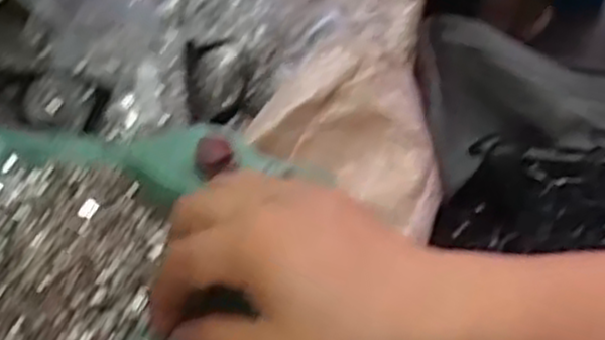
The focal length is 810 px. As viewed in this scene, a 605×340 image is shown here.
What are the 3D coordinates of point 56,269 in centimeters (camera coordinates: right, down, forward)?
(-11.3, 4.6, 38.4)

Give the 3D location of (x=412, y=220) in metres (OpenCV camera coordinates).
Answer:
(0.067, 0.030, 0.483)

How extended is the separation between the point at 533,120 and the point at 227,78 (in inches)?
24.87

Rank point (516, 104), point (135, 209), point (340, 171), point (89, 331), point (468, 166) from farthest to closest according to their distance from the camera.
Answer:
1. point (516, 104)
2. point (468, 166)
3. point (340, 171)
4. point (135, 209)
5. point (89, 331)

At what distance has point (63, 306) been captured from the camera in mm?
374

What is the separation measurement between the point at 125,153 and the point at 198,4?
0.755ft

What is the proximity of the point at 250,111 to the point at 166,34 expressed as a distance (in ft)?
0.276

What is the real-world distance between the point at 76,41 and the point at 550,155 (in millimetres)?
618

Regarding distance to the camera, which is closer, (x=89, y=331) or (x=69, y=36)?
(x=89, y=331)

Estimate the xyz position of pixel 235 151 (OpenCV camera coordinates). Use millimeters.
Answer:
(-35, -10, 424)

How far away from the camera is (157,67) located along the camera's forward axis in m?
0.534

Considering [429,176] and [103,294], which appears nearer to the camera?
[103,294]

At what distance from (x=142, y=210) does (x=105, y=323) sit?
0.067 metres

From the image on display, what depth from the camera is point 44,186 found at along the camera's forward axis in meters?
0.422

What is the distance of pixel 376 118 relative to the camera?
523 millimetres

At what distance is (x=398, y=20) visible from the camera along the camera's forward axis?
653 millimetres

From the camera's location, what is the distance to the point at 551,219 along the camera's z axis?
32.96 inches

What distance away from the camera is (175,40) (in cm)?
56.4

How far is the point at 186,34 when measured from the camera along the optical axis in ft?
1.888

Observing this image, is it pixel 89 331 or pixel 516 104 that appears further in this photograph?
pixel 516 104

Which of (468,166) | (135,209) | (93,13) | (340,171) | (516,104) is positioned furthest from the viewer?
(516,104)

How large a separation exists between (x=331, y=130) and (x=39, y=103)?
0.189 m

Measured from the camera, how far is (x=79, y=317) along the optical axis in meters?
0.373
